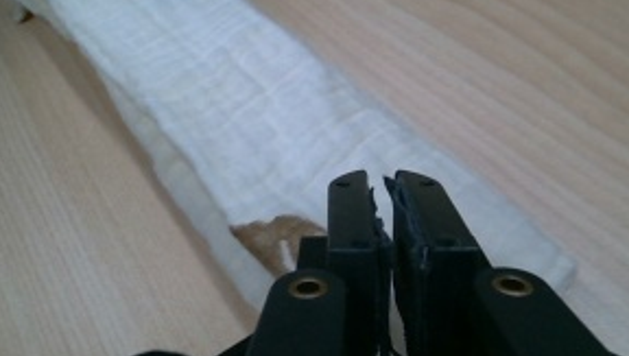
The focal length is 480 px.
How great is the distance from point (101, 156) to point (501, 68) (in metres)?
0.163

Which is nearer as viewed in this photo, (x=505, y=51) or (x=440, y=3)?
(x=505, y=51)

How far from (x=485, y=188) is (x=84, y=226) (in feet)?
0.464

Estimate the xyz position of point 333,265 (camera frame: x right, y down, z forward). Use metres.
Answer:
(0.003, 0.014, 0.075)

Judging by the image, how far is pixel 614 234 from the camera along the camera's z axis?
0.474 feet

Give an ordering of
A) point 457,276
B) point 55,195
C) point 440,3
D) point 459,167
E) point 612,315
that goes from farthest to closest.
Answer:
point 440,3, point 55,195, point 459,167, point 612,315, point 457,276

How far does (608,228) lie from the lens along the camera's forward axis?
0.146 meters

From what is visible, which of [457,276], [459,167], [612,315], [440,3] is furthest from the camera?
[440,3]

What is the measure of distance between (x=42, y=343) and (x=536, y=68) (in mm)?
201

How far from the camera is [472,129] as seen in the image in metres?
0.173

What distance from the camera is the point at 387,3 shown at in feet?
0.710

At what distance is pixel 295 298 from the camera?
0.218 ft

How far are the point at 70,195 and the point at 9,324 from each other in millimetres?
48

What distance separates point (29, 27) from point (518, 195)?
0.242 metres

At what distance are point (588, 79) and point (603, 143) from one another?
3.0 centimetres

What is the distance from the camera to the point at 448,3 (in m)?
0.211

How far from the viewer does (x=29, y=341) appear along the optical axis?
15.5 centimetres

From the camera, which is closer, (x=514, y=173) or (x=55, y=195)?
(x=514, y=173)

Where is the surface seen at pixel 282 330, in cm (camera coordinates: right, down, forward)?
(-0.4, 1.9, 6.0)

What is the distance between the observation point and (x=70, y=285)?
0.536 feet

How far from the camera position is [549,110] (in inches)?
6.81

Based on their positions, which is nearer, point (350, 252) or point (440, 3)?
point (350, 252)

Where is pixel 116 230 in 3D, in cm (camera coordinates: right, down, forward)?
(-7.0, 1.9, 17.2)
